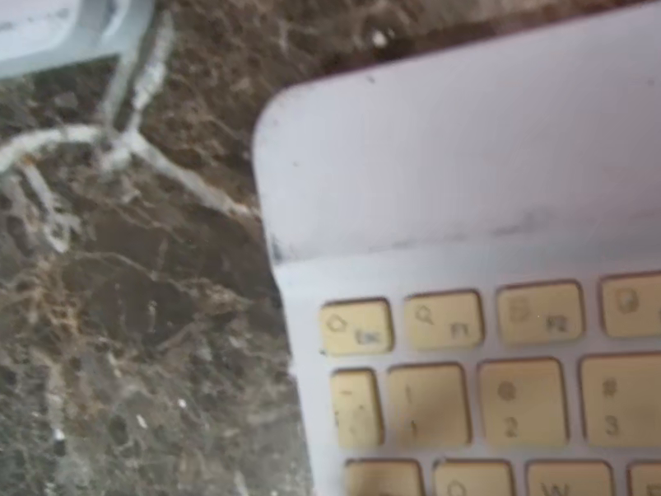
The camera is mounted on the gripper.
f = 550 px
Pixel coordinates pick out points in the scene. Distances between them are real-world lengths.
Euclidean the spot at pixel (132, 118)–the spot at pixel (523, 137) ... 8 centimetres
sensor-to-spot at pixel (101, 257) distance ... 14 centimetres
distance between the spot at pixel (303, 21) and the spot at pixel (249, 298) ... 5 centimetres
